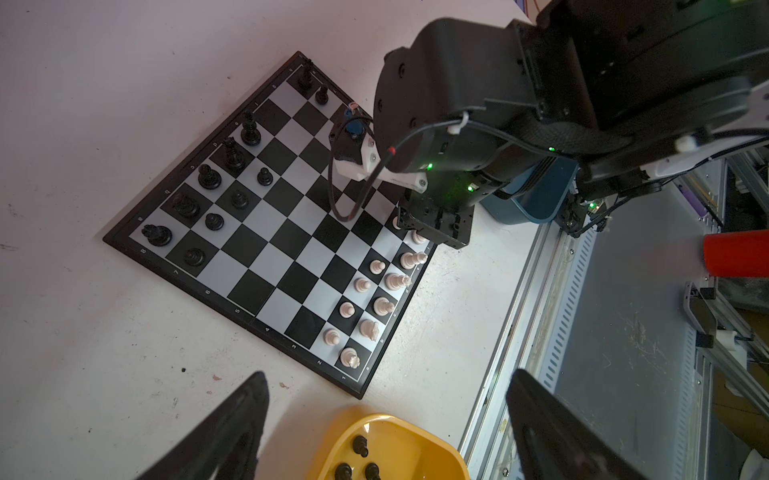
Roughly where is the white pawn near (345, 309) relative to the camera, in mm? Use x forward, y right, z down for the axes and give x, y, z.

(295, -44, 76)

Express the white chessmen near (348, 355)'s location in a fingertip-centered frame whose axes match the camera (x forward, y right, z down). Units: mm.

(194, -39, 70)

